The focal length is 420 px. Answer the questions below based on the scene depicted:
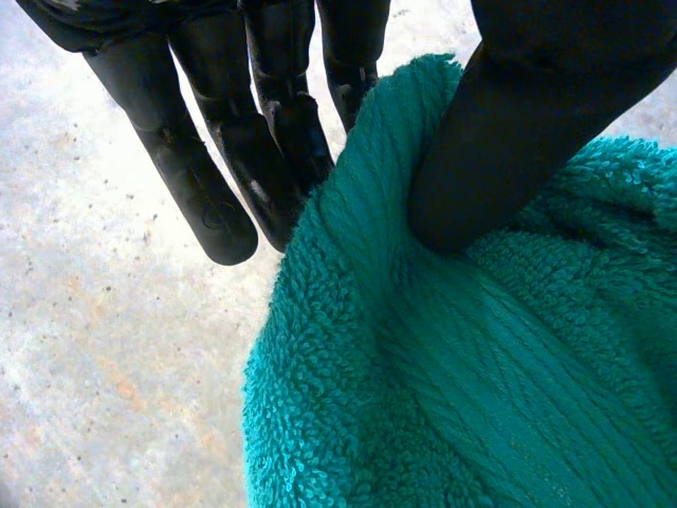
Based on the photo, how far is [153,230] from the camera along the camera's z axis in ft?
2.383

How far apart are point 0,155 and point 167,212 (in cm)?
34.0

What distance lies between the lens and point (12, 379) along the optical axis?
64.1cm

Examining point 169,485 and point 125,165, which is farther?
point 125,165

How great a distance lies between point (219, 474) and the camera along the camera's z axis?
0.613 m

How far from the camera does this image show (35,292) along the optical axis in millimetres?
684

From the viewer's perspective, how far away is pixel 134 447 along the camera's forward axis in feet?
2.033

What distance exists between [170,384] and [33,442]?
210 millimetres

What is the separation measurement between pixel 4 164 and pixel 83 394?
456 mm

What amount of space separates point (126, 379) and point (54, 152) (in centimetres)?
45.1

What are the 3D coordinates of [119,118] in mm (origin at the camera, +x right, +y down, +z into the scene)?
(-428, -271, 801)

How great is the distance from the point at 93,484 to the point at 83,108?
66.9cm

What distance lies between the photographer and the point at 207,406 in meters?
0.641

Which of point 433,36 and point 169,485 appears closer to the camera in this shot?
point 169,485

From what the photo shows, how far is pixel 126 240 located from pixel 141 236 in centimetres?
2.6

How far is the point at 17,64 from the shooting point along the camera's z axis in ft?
2.735

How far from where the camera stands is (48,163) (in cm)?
76.0

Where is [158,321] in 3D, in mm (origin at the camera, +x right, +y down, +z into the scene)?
(-297, 104, 678)

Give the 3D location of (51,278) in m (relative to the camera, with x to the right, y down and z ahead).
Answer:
(-0.485, 0.036, 0.693)

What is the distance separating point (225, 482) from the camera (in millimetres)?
611
